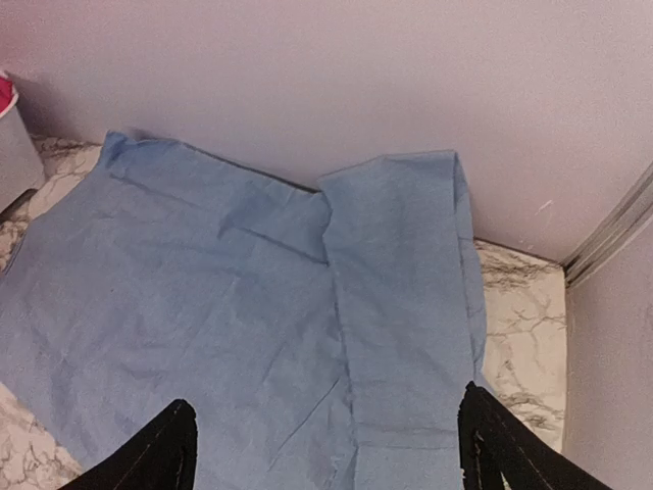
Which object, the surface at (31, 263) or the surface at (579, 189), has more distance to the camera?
The surface at (31, 263)
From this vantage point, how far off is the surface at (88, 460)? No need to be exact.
Around 0.27 m
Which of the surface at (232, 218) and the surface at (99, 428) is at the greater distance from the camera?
The surface at (232, 218)
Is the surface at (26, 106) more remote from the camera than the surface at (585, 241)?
Yes
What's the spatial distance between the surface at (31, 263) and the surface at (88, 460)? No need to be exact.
Around 0.29 m
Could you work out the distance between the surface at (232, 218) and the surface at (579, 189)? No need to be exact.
Around 0.44 m
